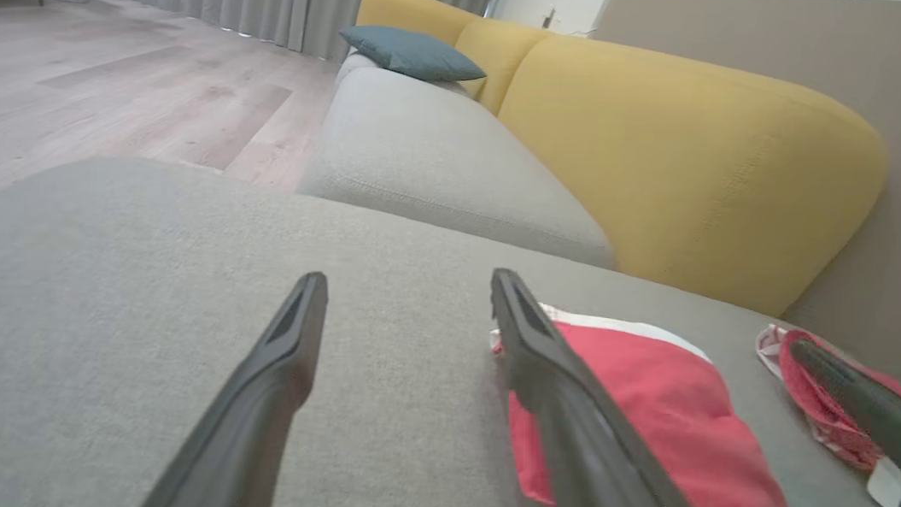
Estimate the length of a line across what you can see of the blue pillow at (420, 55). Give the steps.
Actual size ≈ 66.3 cm
Opposite edges: (340, 30), (485, 76)
Size in the image = √((485 − 340)² + (76 − 30)²) = 152 px
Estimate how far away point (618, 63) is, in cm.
99.5
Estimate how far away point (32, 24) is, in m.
1.893
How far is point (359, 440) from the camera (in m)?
0.220
